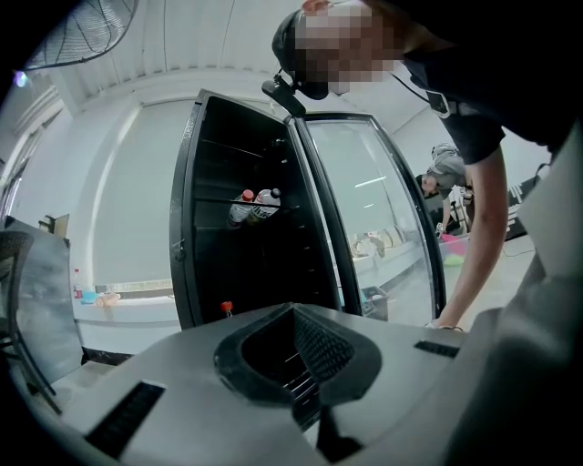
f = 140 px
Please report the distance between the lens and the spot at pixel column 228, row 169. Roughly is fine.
36cm
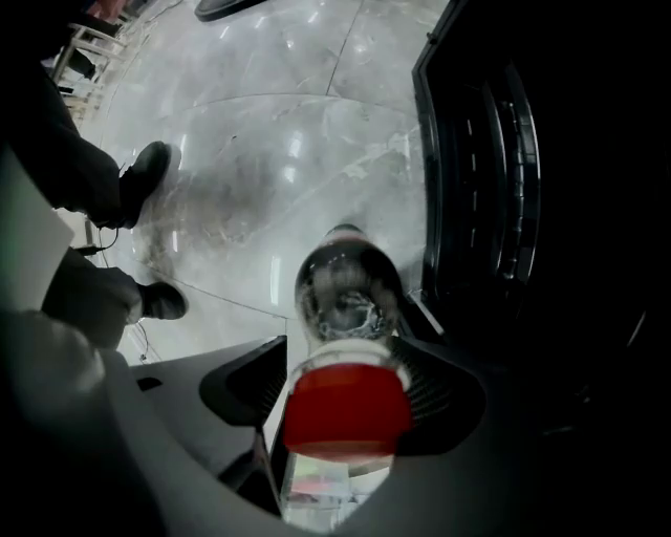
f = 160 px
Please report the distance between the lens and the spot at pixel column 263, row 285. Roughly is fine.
29cm
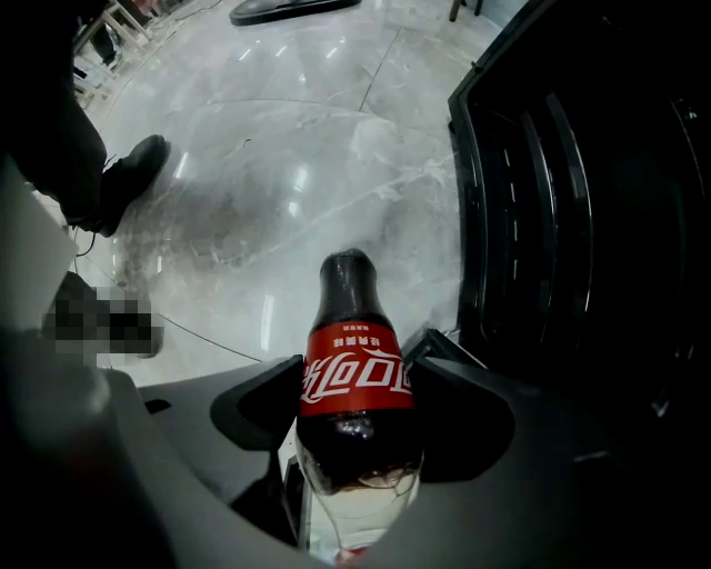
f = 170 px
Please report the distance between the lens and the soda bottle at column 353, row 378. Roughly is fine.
7cm
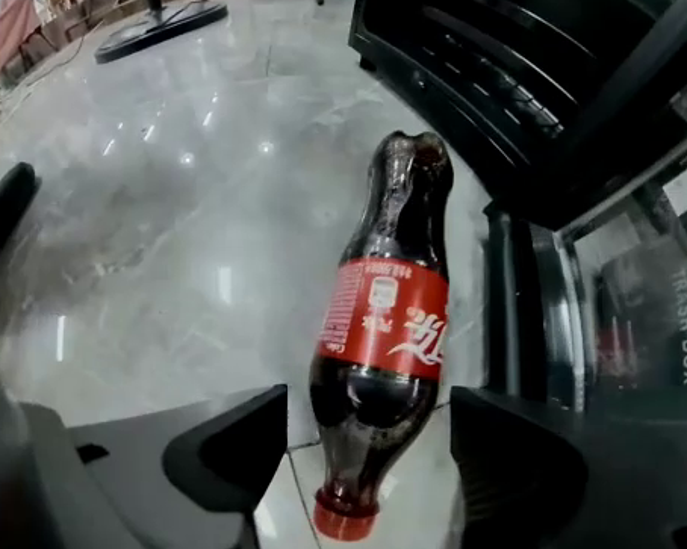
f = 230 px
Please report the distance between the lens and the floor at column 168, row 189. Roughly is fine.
17cm
